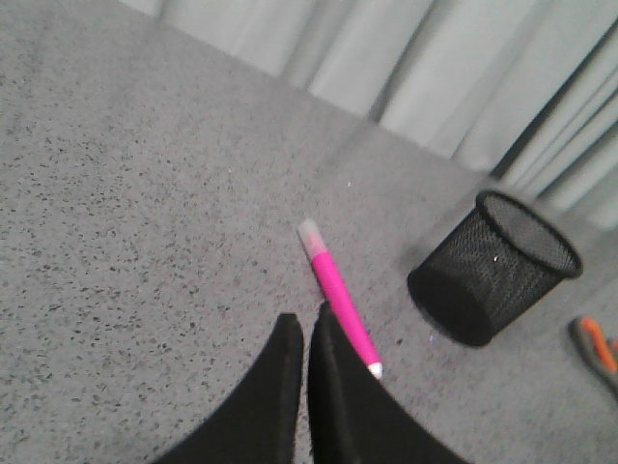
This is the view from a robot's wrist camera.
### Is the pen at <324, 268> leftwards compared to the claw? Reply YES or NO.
NO.

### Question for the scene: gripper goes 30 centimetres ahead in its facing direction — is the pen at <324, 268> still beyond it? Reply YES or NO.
NO.

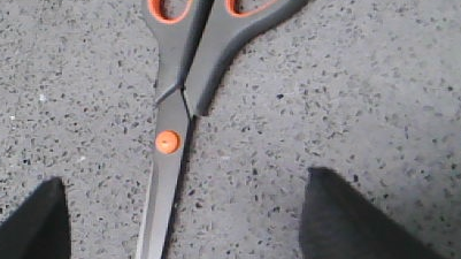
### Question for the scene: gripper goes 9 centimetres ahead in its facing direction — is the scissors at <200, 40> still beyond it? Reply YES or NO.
YES.

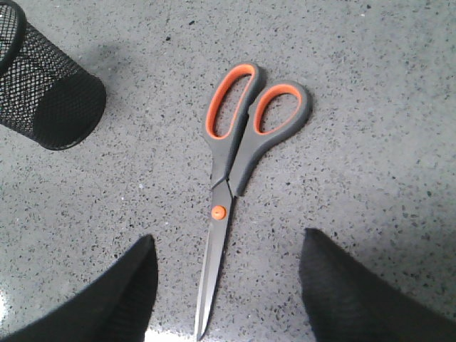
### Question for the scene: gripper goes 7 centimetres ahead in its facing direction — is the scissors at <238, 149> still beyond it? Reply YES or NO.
YES.

